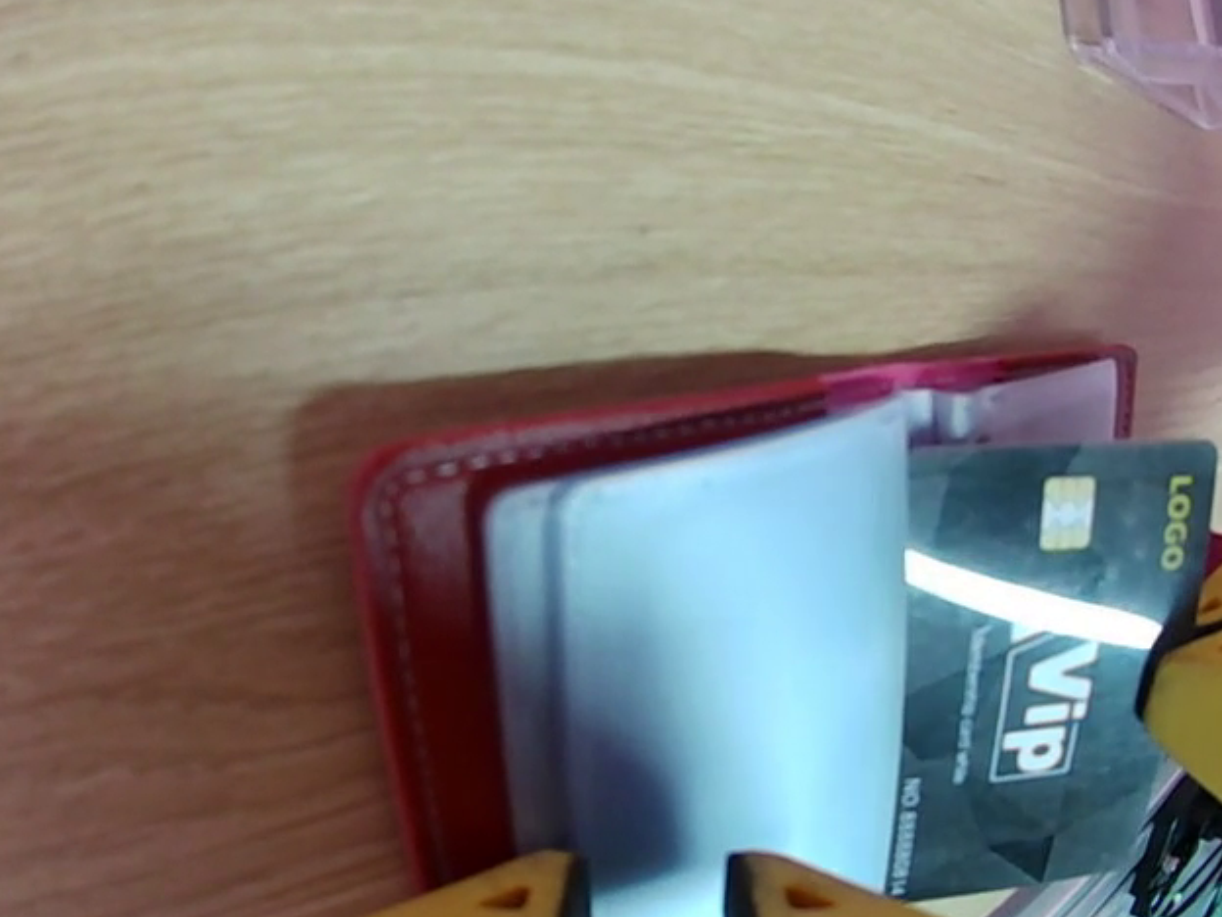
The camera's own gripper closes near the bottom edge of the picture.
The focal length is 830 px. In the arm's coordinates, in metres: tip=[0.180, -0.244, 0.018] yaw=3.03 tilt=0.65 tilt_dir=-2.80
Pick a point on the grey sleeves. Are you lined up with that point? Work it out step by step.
Grey sleeves: at (713, 649)
Going straight down, the gripper lands at: (636, 862)
Gap right in the image ≈ 0.010 m
Gap up in the image ≈ 0.027 m
Image right, in the arm's axes = (cos(yaw), sin(yaw)) = (cos(3.03), sin(3.03)) = (-0.994, 0.111)
Image up, in the arm's axes = (-sin(yaw), cos(yaw)) = (-0.111, -0.994)
Move = gap right · image right + gap up · image up = 0.010 · (-0.994, 0.111) + 0.027 · (-0.111, -0.994) = (-0.013, -0.026) m
Target = tip + move = (0.180, -0.244) + (-0.013, -0.026) = (0.167, -0.270) m
Length of the move = √((-0.013)² + (-0.026)²) = 0.029 m
Lined up (within 0.02 m)? 0.029 ≥ 0.02, so no
